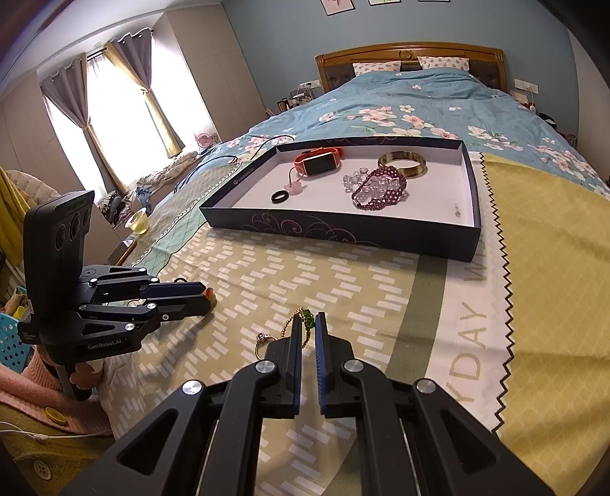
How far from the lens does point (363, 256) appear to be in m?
0.182

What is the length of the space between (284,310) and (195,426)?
0.118 m

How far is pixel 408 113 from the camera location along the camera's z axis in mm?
659

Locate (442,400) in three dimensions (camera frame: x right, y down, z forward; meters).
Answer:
(0.044, 0.044, 0.057)

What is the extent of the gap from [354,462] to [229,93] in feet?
9.838

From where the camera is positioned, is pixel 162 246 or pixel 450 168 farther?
pixel 162 246

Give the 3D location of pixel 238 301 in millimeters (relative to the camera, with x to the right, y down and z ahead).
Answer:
(-57, 31, 187)

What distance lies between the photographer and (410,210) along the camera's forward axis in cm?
20.3

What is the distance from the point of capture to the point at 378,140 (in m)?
0.283

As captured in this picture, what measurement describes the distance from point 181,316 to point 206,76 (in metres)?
2.789

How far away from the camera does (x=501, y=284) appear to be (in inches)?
4.83

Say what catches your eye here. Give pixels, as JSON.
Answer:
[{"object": "gold chain", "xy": [301, 324]}]

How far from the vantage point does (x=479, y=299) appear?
0.123 m

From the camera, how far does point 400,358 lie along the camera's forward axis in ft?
0.389

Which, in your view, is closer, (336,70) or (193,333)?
(193,333)

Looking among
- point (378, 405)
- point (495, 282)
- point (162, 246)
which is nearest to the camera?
point (378, 405)

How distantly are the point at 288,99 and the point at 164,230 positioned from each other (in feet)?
8.562

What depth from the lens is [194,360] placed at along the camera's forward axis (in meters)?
0.156
